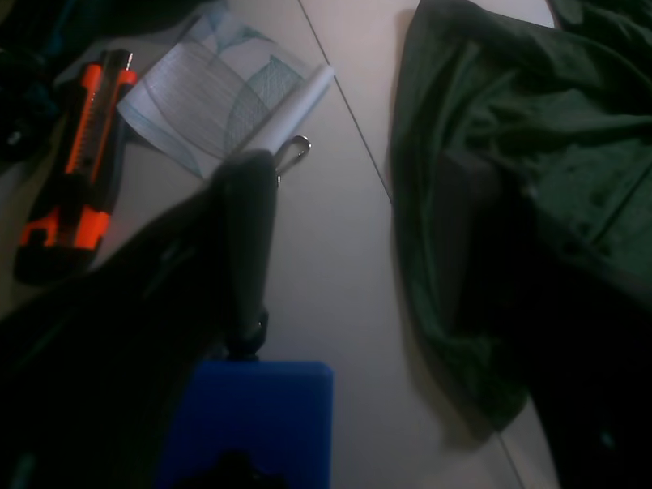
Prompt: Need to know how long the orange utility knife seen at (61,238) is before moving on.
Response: 15.8 centimetres

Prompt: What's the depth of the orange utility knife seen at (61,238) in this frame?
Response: 25.2 centimetres

